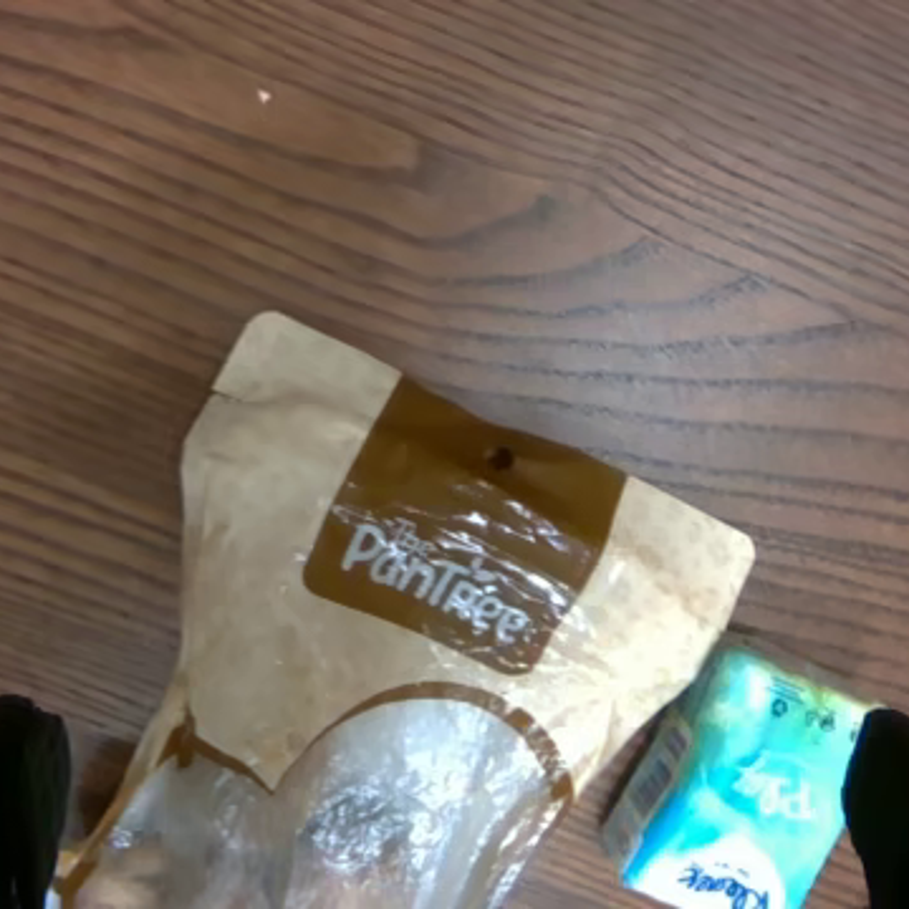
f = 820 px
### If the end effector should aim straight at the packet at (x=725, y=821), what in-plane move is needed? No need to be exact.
0.08 m to the right and 0.12 m down in the gripper's own frame.

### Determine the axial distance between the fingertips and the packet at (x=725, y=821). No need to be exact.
That'd be 0.09 m.

